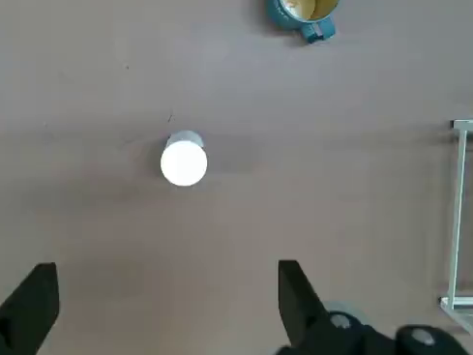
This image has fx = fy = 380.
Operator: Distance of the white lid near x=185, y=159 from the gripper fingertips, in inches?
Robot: Around 12.0 in
